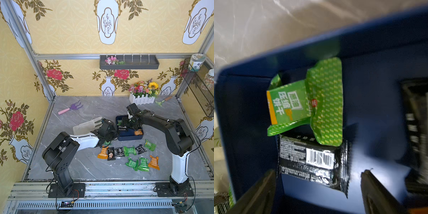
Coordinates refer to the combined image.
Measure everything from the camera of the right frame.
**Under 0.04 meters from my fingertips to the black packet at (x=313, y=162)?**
Yes.

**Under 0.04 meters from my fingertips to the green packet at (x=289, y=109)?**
No.

